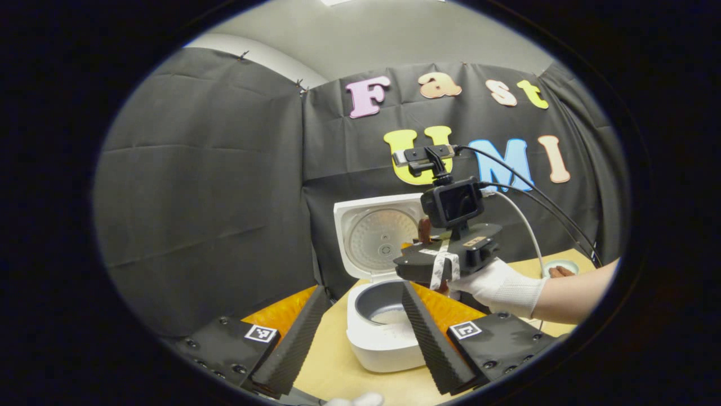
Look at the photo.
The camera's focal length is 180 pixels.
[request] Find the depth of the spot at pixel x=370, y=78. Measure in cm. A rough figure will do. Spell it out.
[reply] ninety-three centimetres
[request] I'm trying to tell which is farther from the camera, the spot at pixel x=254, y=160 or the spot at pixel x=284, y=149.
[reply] the spot at pixel x=284, y=149
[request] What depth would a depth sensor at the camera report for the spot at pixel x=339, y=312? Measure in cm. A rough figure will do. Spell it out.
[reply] fifty centimetres
